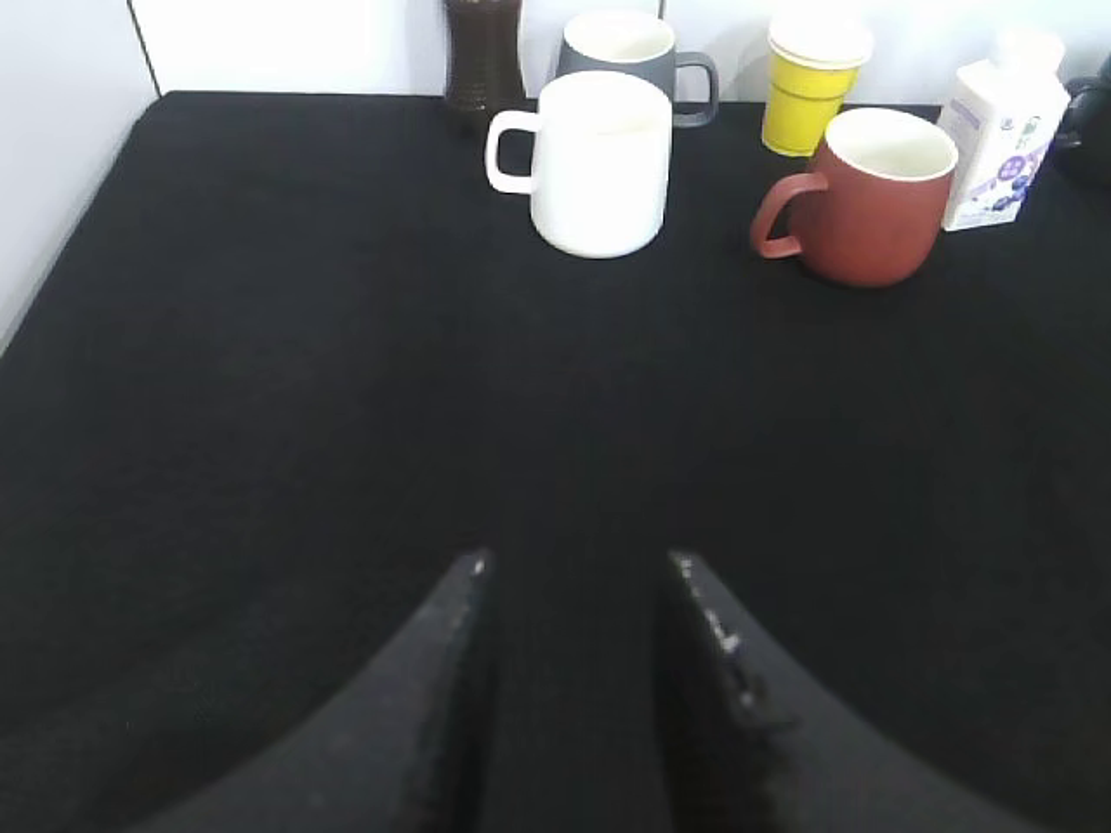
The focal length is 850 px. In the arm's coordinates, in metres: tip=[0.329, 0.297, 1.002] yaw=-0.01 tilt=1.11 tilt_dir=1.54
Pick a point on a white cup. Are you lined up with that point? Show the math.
White cup: at (592, 160)
Where the gripper would land, going straight down: below the image
Error right in the image ≈ 0.021 m
Error up in the image ≈ 0.370 m
Image right, in the arm's axes = (cos(yaw), sin(yaw)) = (cos(-0.01), sin(-0.01)) = (1.000, -0.010)
Image up, in the arm's axes = (-sin(yaw), cos(yaw)) = (0.010, 1.000)
Move = error right × image right + error up × image up = 0.021 × (1.000, -0.010) + 0.370 × (0.010, 1.000) = (0.025, 0.370) m
Goal = tip + move = (0.329, 0.297) + (0.025, 0.370) = (0.354, 0.667) m
Length of the move = √(0.025² + 0.370²) = 0.371 m
Lined up (within 0.02 m)? 0.371 ≥ 0.02, so no
